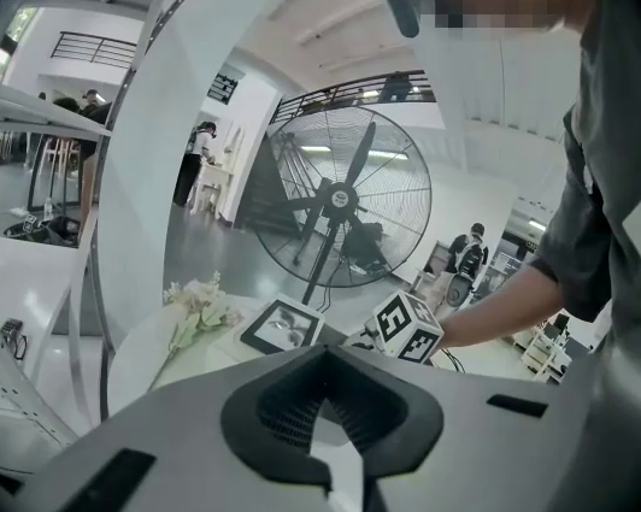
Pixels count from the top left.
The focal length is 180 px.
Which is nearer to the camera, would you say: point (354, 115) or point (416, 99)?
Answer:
The closer one is point (354, 115).
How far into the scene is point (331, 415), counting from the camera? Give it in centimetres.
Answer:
Maybe 25.9 centimetres.
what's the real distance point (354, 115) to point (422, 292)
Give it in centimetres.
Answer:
Straight line: 306.8 centimetres.
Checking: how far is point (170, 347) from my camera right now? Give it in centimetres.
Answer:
The depth is 25.0 centimetres.
